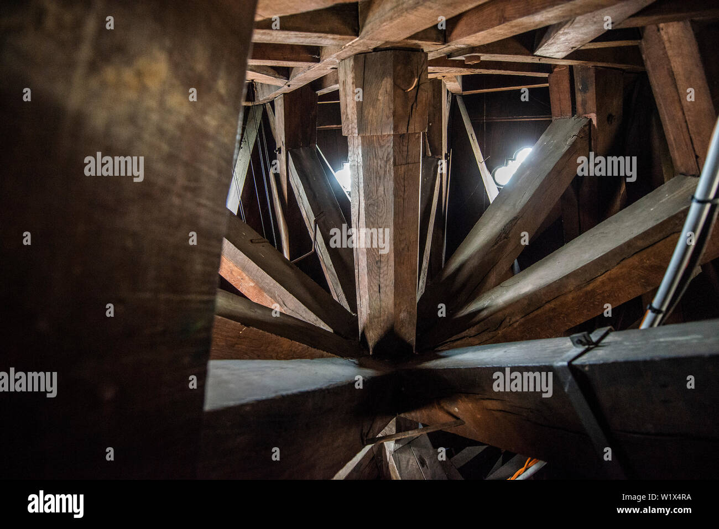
What's the minimum gripper opening that fits around the metal bracket on beam at (582, 399)? Reply in plain English.
Answer:
Roughly 0.06 m.
which of the metal bracket on beam at (582, 399) and the wooden plank at (510, 218) does the camera see from farther away
Reply in plain English.
Answer:
The wooden plank is more distant.
